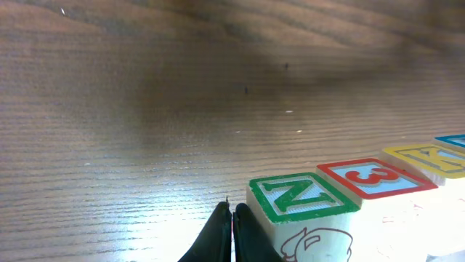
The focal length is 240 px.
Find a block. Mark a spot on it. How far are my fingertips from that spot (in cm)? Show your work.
Where the fingertips would meet: pixel (231, 215), depth ≈ 9.5 cm
Block: pixel (304, 212), depth ≈ 7.1 cm
Ahead = object depth - fingertip depth = 7.1 - 9.5 = -2.4 cm
Right of the fingertips ≈ 2.2 cm
Down from the fingertips ≈ -0.9 cm
Total distance = √(ahead² + right² + down²) = √((-2.4)² + 2.2² + (-0.9)²) = 3.4 cm
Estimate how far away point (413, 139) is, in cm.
21.9
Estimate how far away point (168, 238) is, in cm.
16.2
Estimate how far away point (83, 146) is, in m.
0.148
